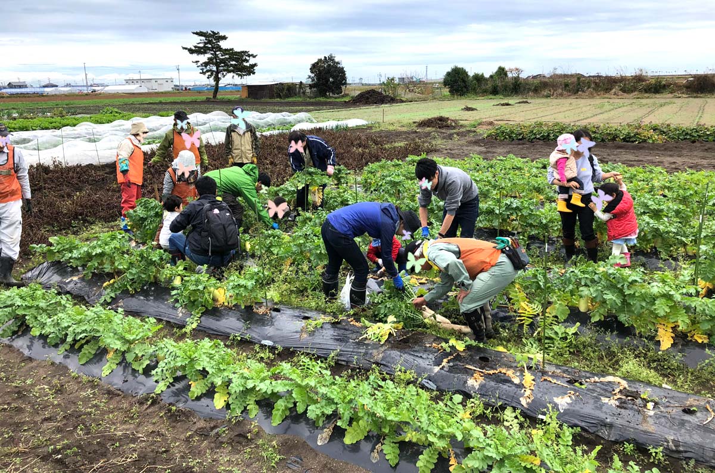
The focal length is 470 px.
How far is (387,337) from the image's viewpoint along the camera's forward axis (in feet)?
13.1

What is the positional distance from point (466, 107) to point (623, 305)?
2982cm

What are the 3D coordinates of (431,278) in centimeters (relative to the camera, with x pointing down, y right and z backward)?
(47, 82, -527)

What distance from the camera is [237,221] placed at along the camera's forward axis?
662 centimetres

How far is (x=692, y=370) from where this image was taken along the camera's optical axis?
11.8ft

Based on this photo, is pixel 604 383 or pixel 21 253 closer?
pixel 604 383

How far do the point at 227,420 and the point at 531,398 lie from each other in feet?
7.01

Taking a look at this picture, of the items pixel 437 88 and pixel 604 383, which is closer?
pixel 604 383

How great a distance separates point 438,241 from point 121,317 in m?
2.94

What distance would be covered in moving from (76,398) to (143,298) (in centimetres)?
146

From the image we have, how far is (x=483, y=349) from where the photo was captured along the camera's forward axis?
3.76m

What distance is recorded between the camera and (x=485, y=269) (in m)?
3.88

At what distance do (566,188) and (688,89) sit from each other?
116ft

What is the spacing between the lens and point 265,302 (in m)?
4.71

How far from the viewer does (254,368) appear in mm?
3537

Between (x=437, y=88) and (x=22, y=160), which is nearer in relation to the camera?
(x=22, y=160)

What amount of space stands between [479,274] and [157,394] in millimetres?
2733

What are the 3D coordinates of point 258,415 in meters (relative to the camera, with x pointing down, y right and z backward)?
(1.27, -0.70, -3.36)

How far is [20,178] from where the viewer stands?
5891mm

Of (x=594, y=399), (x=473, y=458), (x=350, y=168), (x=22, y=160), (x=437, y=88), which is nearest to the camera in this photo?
(x=473, y=458)

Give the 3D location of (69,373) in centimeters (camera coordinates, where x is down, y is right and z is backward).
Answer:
(117, -247, -405)

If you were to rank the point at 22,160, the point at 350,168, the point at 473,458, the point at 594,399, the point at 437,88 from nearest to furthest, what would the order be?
the point at 473,458, the point at 594,399, the point at 22,160, the point at 350,168, the point at 437,88

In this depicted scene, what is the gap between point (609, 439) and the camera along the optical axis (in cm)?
298
